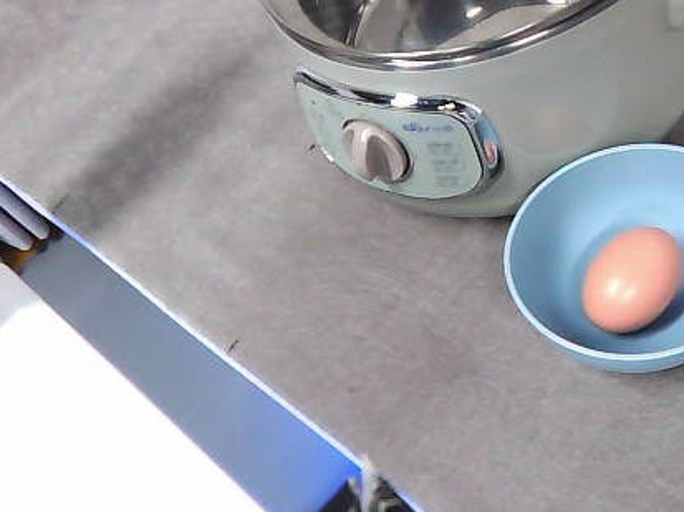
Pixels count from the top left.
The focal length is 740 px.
how wide the brown egg located at (635,279) is? Give it in centimetres.
Answer: 4.2 centimetres
What's the depth to the brown egg located at (635,279)? Give it in centimetres.
Answer: 36.4 centimetres
